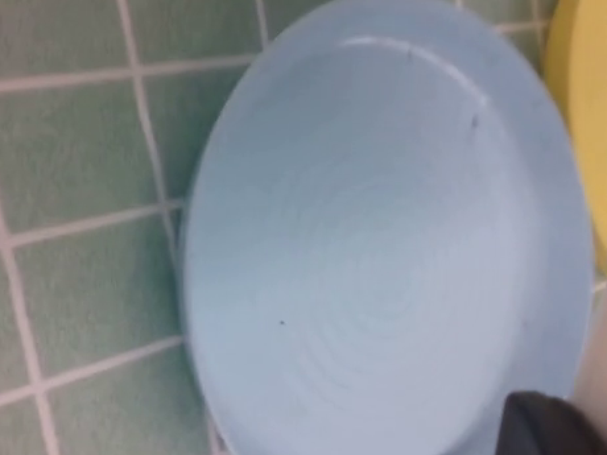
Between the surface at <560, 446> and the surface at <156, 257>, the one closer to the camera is the surface at <560, 446>.
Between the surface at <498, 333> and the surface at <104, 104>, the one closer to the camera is the surface at <104, 104>.
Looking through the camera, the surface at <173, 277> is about 26.0 cm away.
